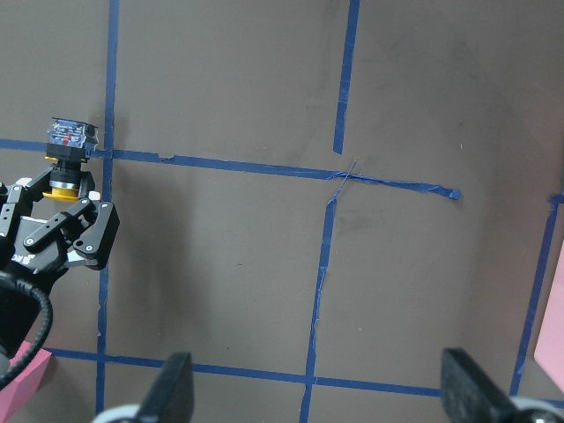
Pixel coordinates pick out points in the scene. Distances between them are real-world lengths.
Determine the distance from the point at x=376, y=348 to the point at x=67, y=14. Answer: 48.5cm
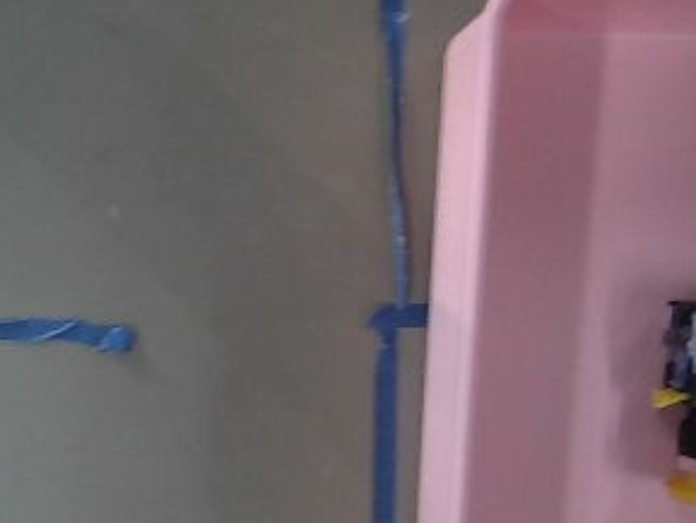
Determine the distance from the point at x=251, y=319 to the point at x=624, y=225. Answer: 15.2cm
